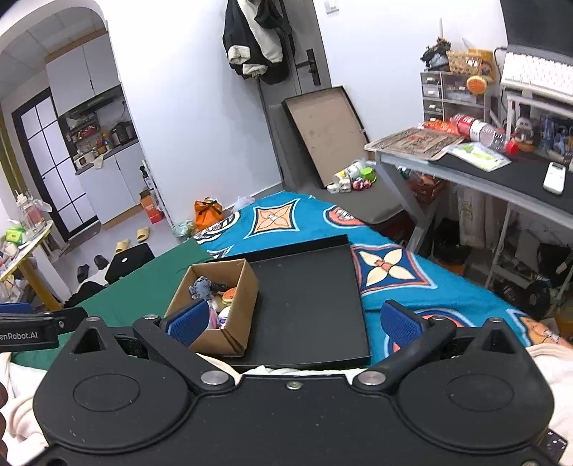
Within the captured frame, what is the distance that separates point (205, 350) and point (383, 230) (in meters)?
0.61

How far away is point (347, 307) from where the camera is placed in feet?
1.68

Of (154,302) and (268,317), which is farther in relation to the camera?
(154,302)

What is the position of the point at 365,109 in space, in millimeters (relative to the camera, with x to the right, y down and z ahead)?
(316, -563, 1066)

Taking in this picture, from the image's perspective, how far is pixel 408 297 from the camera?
0.49 m

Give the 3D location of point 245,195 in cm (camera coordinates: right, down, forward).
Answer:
(-36.5, -29.7, 193.8)

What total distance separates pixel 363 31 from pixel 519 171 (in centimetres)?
84.0

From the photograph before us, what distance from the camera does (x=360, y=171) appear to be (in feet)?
3.35

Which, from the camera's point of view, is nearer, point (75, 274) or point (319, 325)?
point (319, 325)

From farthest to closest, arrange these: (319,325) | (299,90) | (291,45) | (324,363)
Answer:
(299,90) > (291,45) > (319,325) > (324,363)

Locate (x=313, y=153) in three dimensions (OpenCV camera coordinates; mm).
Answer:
(79, -336, 1049)

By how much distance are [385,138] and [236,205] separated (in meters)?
1.26

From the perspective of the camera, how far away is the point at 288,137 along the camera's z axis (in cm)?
100.3

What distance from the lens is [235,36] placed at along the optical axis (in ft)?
3.62

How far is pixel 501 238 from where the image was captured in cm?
63.0

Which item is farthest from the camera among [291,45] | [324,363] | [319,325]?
[291,45]

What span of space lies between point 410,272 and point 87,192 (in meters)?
2.90

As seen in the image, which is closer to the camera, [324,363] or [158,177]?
[324,363]

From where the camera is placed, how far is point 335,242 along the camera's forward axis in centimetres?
66.5

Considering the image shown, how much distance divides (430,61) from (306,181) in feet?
2.18

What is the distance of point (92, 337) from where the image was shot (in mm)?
66

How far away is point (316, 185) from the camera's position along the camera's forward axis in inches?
42.31

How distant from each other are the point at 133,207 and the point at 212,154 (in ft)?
4.62
